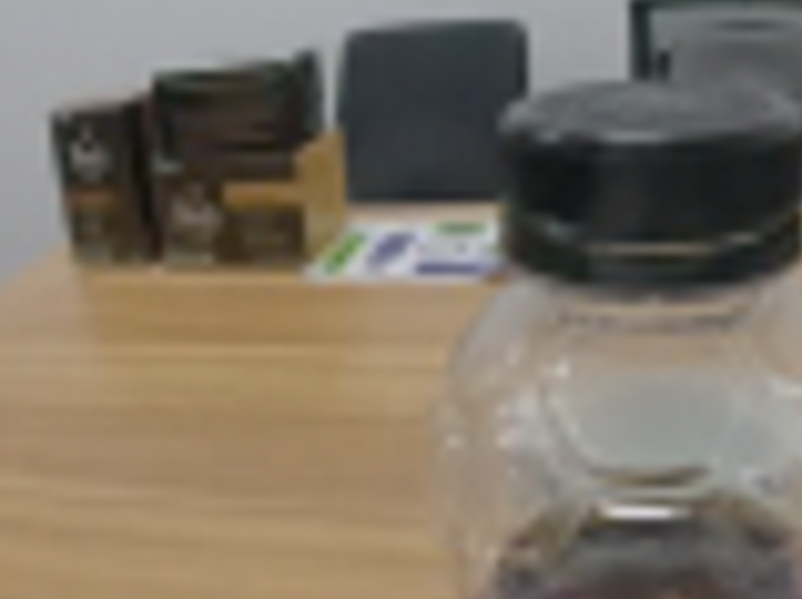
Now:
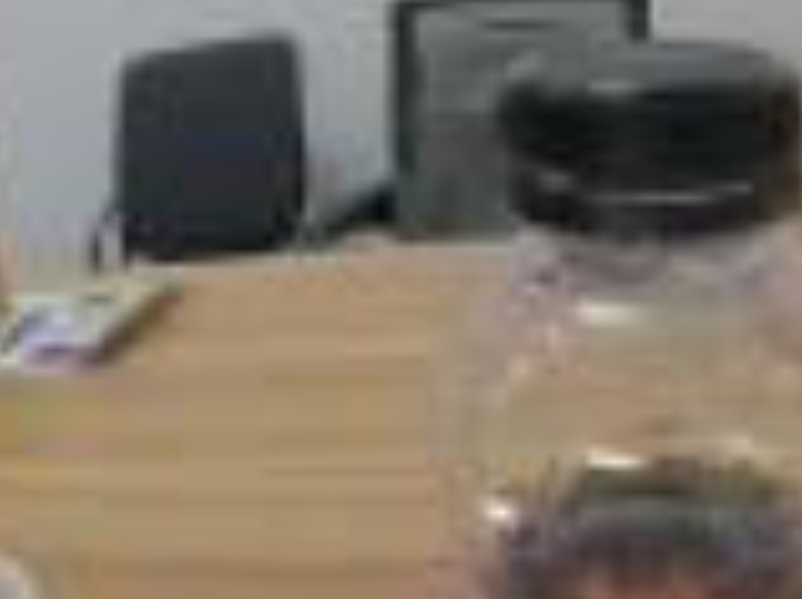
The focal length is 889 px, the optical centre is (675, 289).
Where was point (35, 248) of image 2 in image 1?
hidden
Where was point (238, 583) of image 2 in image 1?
hidden
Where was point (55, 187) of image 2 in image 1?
hidden
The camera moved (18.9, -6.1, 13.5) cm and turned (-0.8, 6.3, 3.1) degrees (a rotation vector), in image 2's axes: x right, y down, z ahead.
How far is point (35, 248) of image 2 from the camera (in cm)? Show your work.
Same point in image 1: hidden, so can't triangulate
Depth by eye ≈ 158.2 cm
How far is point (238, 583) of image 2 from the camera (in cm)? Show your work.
Same point in image 1: hidden, so can't triangulate
Depth by eye ≈ 33.1 cm
